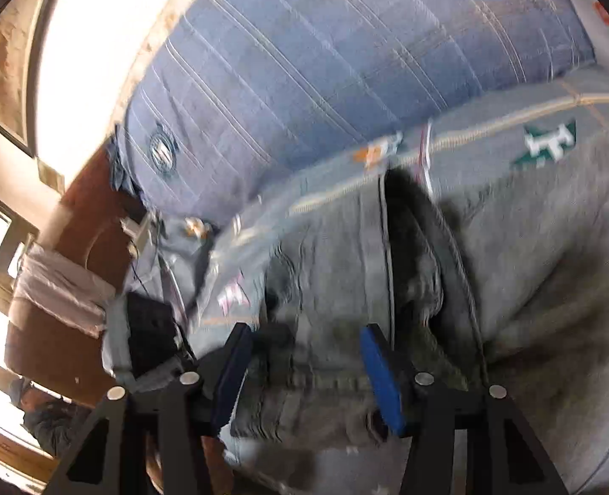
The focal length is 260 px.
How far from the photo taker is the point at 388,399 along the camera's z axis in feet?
0.25

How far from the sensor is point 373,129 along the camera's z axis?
0.39m

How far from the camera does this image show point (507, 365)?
0.12 meters

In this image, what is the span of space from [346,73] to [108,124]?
3.395 feet

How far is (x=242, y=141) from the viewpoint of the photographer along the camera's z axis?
477 millimetres

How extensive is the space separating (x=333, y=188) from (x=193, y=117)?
353 mm

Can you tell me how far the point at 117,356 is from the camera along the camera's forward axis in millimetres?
148

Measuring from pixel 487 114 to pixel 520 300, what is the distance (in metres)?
0.24

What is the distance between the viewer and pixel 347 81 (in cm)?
34.1

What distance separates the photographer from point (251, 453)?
8.96 inches

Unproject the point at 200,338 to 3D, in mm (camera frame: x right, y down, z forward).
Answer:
(-189, 164, 426)

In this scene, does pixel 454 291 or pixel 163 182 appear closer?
pixel 454 291

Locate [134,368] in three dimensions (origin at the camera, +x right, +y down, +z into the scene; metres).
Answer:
(-0.125, 0.087, 0.146)

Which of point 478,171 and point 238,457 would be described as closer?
point 478,171

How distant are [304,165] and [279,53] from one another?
219 millimetres

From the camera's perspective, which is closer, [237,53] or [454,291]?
[454,291]

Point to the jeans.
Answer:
[341,283]

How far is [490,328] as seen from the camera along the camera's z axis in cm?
13.5
